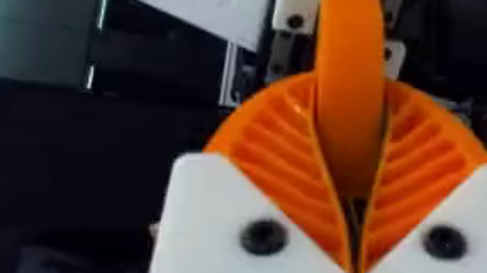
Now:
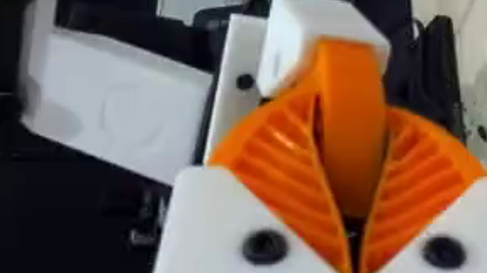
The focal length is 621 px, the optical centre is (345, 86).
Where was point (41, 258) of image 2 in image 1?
[128, 189]
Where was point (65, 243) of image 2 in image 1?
[150, 176]
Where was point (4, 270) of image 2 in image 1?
[95, 197]
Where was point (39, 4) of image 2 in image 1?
out of view
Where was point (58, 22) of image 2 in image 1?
out of view
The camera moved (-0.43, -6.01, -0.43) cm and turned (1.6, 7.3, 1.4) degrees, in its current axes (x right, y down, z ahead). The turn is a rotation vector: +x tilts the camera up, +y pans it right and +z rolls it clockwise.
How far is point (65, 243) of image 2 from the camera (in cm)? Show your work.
Match in image 1: (150, 176)
Lens distortion: small
With the camera's turn undone = (150, 176) rotated by (-1.6, -7.3, -1.4) degrees = (60, 205)
Shift in y = 205 − 243 = -38 px
Pixels from centre = 205 − 86 = 119 px
Depth = (focal length × move down − pixels from centre × move ahead) ÷ shift = (621 × (-6.01) − 119 × (-0.43)) ÷ (-38) = (-3732.21 − (-51.17)) ÷ (-38) = -3681.04 ÷ (-38) = 96.9 cm
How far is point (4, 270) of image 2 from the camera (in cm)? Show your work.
Match in image 1: (95, 197)
Lens distortion: small
With the camera's turn undone = (95, 197) rotated by (-1.6, -7.3, -1.4) degrees = (-1, 230)
Shift in y = 230 − 270 = -40 px
Pixels from centre = 230 − 86 = 144 px
Depth = (focal length × move down − pixels from centre × move ahead) ÷ shift = (621 × (-6.01) − 144 × (-0.43)) ÷ (-40) = (-3732.21 − (-61.92)) ÷ (-40) = -3670.29 ÷ (-40) = 91.8 cm
